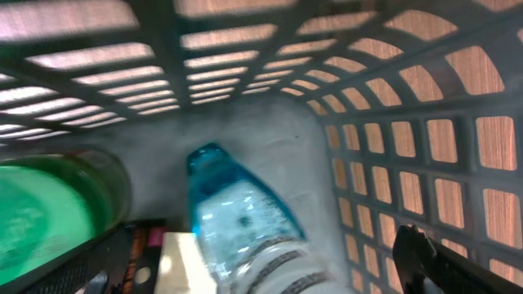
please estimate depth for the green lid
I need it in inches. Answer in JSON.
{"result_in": 5}

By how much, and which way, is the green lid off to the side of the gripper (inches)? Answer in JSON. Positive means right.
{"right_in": -4}

